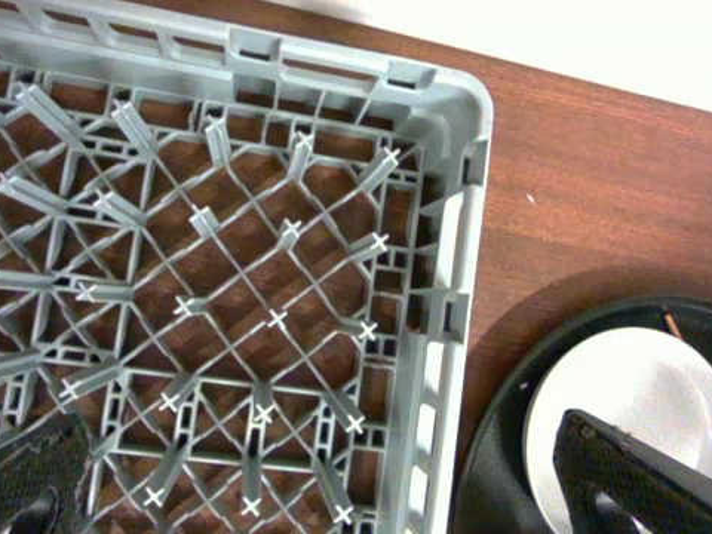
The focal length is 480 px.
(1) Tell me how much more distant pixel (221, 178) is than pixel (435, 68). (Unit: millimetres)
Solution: 57 millimeters
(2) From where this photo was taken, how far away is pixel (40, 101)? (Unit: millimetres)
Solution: 290 millimeters
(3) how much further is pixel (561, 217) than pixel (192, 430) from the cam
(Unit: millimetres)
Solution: 88 millimeters
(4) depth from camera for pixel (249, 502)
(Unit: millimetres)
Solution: 287 millimeters
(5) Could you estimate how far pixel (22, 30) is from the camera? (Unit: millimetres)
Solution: 285 millimeters
